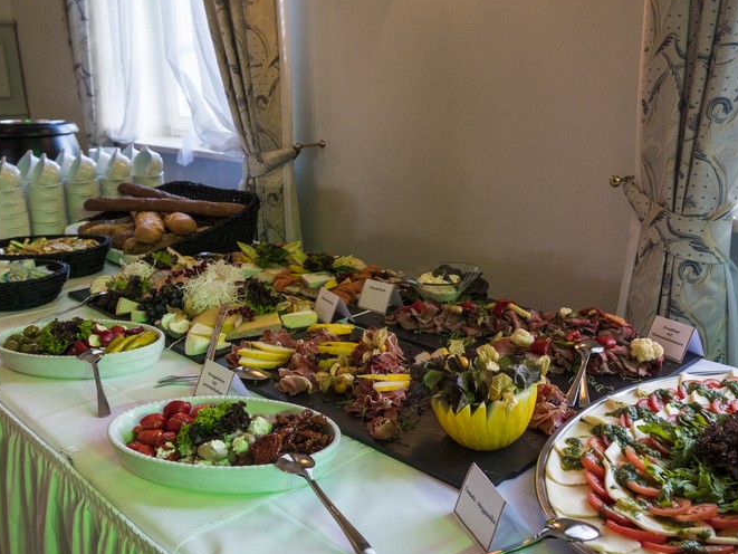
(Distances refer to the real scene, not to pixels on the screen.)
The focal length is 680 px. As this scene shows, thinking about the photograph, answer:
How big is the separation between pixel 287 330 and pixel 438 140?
843 millimetres

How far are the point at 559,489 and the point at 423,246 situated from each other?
4.48 feet

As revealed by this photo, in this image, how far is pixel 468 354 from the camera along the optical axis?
1.18 m

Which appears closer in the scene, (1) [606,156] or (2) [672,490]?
(2) [672,490]

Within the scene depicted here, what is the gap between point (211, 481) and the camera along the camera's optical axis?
2.76ft

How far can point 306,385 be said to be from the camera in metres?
1.13

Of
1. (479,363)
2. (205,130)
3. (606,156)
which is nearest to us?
(479,363)

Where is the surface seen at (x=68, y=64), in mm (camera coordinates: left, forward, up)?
(1721, 4058, 1222)

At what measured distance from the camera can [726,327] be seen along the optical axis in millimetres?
1394

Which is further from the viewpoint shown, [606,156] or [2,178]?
[2,178]

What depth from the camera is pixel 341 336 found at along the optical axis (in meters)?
1.37

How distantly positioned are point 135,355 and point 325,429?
1.53 feet

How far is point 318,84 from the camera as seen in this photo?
2.32 meters

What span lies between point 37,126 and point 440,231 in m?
1.58

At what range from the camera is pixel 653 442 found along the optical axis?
0.86m

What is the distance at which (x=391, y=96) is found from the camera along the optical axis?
2080 mm

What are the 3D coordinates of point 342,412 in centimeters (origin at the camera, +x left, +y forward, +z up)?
(4, 107, -21)

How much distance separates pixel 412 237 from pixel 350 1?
29.5 inches

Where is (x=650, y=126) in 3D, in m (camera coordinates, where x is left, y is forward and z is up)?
(-0.57, 1.36, 0.31)

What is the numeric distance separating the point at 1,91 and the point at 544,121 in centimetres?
406

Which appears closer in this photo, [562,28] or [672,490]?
[672,490]

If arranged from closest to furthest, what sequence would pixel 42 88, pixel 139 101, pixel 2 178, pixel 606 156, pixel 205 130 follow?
pixel 606 156
pixel 2 178
pixel 205 130
pixel 139 101
pixel 42 88

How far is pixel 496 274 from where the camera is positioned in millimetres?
1911
